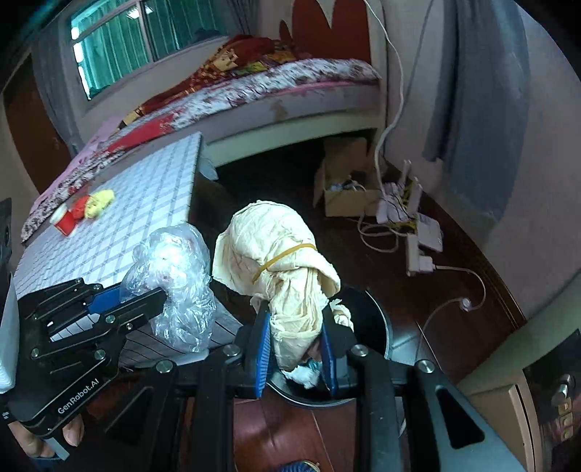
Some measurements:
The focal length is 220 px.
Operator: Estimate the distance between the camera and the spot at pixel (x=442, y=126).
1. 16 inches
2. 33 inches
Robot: 1
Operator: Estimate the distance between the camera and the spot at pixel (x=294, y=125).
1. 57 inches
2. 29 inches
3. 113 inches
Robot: 2
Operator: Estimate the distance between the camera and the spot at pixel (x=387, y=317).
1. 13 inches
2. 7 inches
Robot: 1
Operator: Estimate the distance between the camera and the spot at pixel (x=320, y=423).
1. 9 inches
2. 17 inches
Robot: 2
